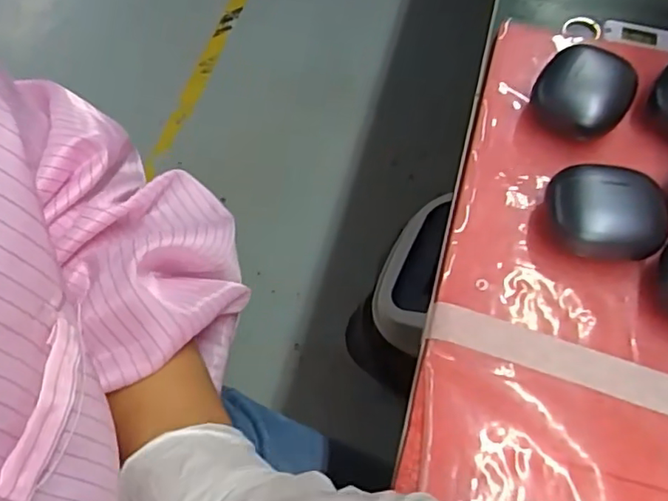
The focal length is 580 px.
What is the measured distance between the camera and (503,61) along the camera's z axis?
1.175ft

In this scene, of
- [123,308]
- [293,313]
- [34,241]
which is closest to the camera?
[34,241]

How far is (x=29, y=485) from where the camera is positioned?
0.140 meters

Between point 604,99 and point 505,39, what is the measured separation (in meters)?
0.080

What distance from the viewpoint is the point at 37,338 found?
0.475 ft

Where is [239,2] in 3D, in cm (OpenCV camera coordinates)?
(-25.5, -67.2, 156.3)

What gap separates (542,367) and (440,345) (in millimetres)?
48

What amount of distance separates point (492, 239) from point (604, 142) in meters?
0.094

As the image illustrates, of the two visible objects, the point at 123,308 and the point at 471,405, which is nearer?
the point at 123,308

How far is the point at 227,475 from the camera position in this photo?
7.50 inches

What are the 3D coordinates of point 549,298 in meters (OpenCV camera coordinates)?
(0.107, 0.024, 0.285)

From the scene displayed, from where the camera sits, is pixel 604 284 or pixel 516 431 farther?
pixel 604 284

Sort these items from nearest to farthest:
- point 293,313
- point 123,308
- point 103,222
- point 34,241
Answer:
point 34,241 → point 123,308 → point 103,222 → point 293,313

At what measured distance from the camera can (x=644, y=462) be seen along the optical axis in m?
0.251

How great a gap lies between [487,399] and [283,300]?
2.894 feet

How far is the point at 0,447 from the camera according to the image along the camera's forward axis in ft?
0.445

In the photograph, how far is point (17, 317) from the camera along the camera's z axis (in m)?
0.138

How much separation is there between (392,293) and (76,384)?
0.598 m

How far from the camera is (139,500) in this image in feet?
0.623

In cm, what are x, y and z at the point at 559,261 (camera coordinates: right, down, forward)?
(11.5, 0.5, 29.5)

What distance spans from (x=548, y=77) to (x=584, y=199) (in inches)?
3.40

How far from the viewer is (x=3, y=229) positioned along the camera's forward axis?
13.6 cm

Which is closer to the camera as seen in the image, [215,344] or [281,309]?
[215,344]
